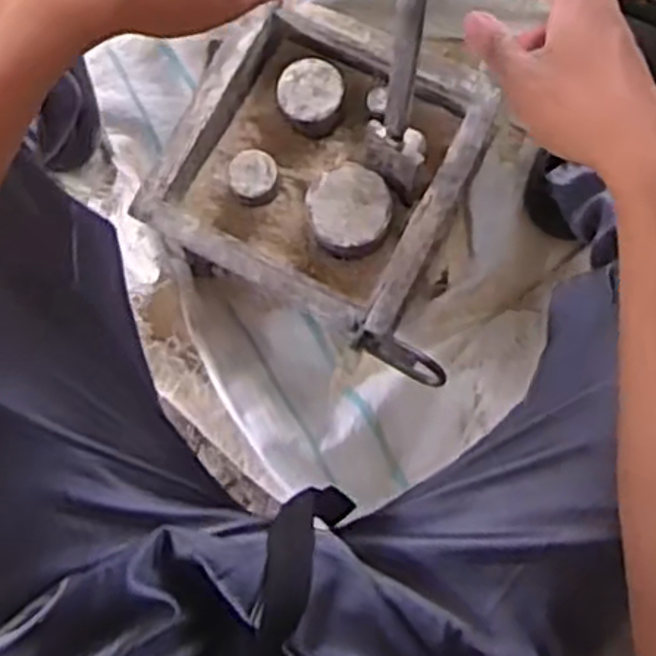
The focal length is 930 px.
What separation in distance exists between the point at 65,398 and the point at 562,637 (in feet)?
0.929

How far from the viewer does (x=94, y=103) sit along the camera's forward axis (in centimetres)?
90.9

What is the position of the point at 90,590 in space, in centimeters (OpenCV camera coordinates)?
(-12.1, 13.2, 49.7)

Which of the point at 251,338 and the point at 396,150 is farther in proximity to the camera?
the point at 251,338

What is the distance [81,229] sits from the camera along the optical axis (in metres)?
0.553

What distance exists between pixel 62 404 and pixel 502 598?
250 mm

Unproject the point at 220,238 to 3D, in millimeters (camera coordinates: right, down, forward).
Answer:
(-92, -78, 795)

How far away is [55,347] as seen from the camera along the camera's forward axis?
50.7 centimetres

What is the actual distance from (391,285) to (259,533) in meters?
0.295

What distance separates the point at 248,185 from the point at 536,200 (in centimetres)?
28.7

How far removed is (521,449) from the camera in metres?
0.508

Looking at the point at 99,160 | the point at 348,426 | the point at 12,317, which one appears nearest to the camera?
the point at 12,317

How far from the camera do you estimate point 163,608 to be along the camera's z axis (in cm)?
51.7

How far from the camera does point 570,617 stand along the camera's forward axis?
0.482m

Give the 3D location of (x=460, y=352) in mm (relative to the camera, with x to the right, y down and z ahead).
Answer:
(124, 21, 878)

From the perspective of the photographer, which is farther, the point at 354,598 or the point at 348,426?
the point at 348,426

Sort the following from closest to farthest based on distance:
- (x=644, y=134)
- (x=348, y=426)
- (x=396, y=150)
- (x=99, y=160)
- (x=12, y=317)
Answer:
(x=644, y=134), (x=12, y=317), (x=396, y=150), (x=348, y=426), (x=99, y=160)

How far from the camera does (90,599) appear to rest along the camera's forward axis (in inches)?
19.61

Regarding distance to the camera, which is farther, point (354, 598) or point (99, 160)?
point (99, 160)

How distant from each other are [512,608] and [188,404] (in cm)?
44.6

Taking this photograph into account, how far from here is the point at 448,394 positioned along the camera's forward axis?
2.850 ft

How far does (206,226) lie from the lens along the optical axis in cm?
80.1

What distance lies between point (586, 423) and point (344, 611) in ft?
0.527
